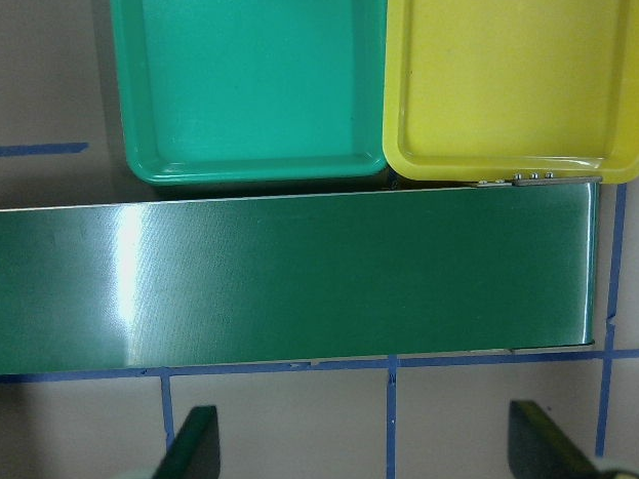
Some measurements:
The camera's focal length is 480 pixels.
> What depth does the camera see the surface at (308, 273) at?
42.2 cm.
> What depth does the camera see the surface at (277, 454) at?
52.9 cm.
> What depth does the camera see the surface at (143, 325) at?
42.9 cm.
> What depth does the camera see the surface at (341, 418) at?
52.2 cm.
